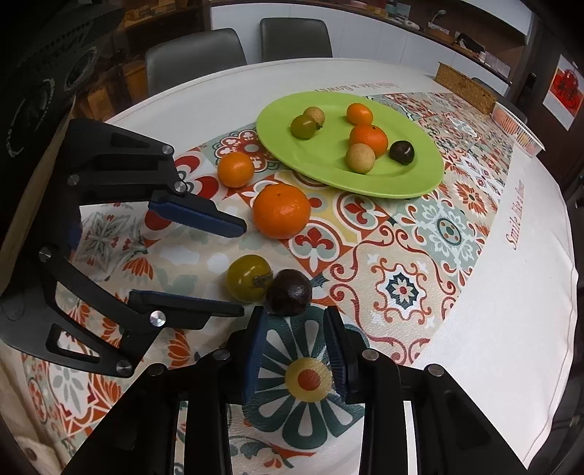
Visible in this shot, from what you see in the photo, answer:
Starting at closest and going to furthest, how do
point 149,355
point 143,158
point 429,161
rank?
point 143,158, point 149,355, point 429,161

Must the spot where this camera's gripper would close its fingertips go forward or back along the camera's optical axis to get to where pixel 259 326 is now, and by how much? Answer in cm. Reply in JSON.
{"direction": "back", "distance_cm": 2.8}

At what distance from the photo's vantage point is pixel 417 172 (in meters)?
0.20

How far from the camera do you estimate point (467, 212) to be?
19.9 centimetres

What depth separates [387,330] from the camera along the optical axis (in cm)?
13.7

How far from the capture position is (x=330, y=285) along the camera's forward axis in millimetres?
151

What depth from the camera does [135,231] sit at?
0.16 m

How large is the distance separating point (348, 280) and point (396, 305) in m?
0.04

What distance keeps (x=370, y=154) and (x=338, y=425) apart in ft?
0.70

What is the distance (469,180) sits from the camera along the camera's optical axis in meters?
0.23

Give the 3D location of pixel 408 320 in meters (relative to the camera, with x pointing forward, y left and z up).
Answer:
(0.140, -0.080, -0.049)

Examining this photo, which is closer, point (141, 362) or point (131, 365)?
point (131, 365)

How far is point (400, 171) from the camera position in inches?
8.10

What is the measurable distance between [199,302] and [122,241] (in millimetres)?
128

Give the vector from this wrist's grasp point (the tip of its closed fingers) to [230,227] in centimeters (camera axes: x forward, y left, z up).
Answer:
(0.0, 4.0, 5.1)

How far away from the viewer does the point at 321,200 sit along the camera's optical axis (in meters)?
0.19

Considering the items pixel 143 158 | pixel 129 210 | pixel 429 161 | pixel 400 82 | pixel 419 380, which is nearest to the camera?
pixel 419 380

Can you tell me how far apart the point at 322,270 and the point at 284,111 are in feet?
0.67

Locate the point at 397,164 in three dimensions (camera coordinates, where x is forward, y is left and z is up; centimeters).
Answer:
(21.3, -11.0, 9.4)

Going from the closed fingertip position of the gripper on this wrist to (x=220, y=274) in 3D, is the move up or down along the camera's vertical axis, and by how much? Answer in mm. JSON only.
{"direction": "up", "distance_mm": 20}

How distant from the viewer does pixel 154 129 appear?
0.816ft

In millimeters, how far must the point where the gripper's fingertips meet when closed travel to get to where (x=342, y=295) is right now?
36

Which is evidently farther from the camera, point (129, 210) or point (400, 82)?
point (400, 82)

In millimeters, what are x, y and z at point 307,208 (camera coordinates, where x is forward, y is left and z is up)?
(148, -8, 29)

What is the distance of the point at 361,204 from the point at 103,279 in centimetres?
23.5

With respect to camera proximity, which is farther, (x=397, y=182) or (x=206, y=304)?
(x=397, y=182)

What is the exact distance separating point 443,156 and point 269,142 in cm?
24.4
